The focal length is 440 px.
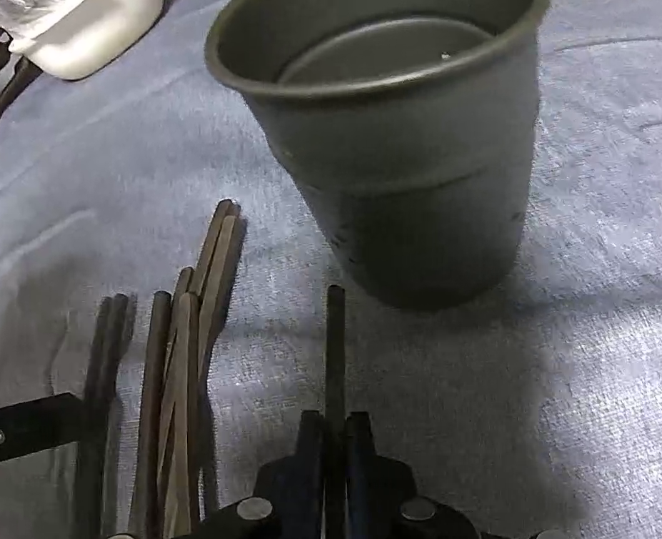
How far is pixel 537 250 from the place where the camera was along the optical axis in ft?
0.48

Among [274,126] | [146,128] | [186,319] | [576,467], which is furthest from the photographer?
[146,128]

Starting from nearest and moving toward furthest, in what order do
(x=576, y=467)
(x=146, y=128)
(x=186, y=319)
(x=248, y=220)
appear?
(x=576, y=467) < (x=186, y=319) < (x=248, y=220) < (x=146, y=128)

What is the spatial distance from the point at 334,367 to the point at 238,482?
0.05 meters

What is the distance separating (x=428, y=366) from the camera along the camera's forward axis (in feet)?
0.45

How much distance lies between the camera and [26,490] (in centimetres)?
15.9

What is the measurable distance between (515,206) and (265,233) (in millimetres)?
107

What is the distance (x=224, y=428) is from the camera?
148 millimetres

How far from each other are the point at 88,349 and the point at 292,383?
0.11 metres

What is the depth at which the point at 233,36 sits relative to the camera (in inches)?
3.69

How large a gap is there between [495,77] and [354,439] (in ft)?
0.28

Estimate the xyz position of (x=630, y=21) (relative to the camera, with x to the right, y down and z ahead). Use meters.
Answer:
(0.182, -0.158, 0.191)

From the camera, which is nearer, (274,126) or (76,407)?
(274,126)

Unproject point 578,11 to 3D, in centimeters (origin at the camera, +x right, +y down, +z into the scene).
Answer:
(15.1, -16.3, 20.5)

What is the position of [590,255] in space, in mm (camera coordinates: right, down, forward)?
(93, -7, 139)

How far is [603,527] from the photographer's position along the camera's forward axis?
0.311 feet

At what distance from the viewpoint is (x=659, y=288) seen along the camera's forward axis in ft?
0.40

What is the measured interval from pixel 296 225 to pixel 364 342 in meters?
0.06

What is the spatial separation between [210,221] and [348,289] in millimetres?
80

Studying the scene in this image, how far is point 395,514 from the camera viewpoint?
71 millimetres

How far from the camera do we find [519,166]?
0.10 metres

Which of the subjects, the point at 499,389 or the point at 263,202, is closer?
the point at 499,389

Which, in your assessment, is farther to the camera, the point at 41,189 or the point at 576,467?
the point at 41,189
